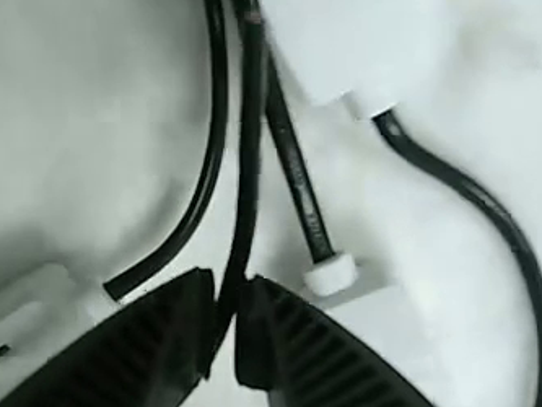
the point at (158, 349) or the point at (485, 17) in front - The point at (158, 349)
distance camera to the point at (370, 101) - 148 mm
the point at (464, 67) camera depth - 163 mm
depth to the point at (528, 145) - 169 mm
